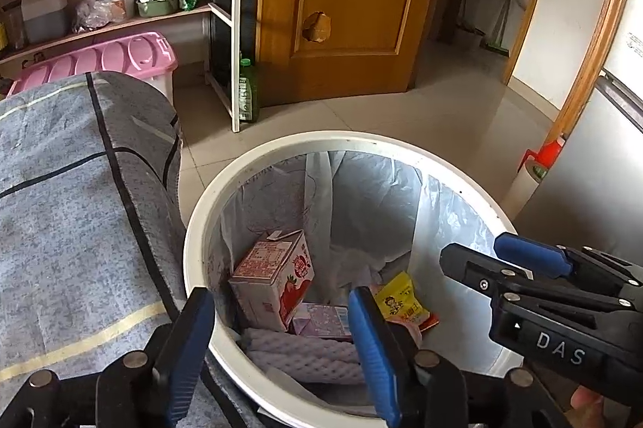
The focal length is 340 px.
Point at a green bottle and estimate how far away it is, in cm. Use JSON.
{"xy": [249, 105], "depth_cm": 112.4}
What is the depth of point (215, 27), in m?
1.127
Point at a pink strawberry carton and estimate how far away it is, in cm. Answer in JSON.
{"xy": [270, 282], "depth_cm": 22.7}
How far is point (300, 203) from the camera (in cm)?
30.4
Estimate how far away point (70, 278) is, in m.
0.167
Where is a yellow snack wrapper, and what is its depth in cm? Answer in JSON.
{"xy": [397, 302], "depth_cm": 26.6}
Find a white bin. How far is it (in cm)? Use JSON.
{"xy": [395, 196], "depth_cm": 30.8}
